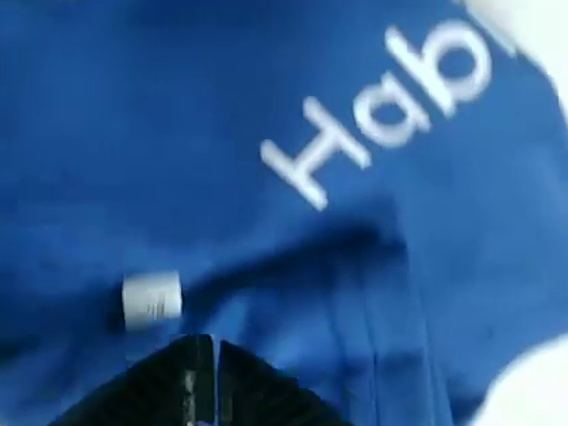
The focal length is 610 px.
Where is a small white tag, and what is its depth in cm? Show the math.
Location: (153, 299)
Edges: (148, 273), (155, 323)
Span in the image = √((155 − 148)² + (323 − 273)²) = 50 px
True span ≈ 1.3 cm
Distance from the camera = focal length × true span ÷ span in the image = 610 × 1.3 ÷ 50 = 15.9 cm
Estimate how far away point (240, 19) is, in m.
0.129
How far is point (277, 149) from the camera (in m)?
0.136
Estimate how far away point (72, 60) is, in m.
0.130
